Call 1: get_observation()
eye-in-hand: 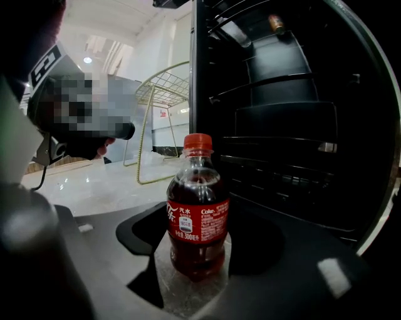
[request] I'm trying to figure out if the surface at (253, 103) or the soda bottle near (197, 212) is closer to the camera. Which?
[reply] The soda bottle near (197, 212)
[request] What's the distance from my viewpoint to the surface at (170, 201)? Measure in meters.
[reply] ~0.070 metres
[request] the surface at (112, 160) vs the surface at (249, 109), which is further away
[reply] The surface at (112, 160)
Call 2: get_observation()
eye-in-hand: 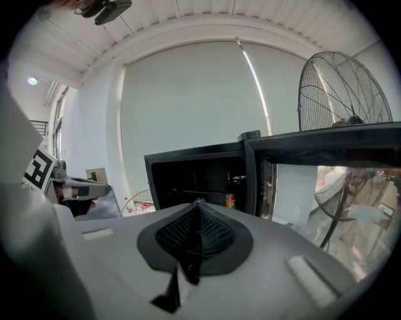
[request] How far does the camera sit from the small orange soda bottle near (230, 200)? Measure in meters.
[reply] ~0.479 metres
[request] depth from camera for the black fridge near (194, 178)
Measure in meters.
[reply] ~0.602 metres
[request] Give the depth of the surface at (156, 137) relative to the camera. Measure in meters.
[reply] ~0.987 metres
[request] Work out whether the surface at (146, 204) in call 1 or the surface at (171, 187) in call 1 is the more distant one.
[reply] The surface at (146, 204) in call 1
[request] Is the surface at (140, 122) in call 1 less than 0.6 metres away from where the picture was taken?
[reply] No
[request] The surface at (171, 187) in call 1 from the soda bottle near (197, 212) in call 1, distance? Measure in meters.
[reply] ~0.029 metres
